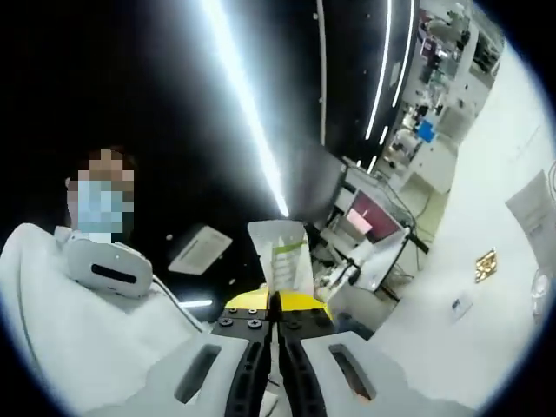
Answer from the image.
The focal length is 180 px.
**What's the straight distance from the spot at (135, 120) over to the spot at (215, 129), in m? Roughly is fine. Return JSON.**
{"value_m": 1.0}

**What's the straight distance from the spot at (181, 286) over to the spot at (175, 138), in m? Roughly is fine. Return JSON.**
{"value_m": 2.9}

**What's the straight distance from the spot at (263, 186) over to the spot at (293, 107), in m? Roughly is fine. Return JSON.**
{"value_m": 1.4}

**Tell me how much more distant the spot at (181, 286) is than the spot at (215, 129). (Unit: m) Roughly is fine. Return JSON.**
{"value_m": 1.3}

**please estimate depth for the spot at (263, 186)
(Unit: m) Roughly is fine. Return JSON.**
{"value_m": 3.1}

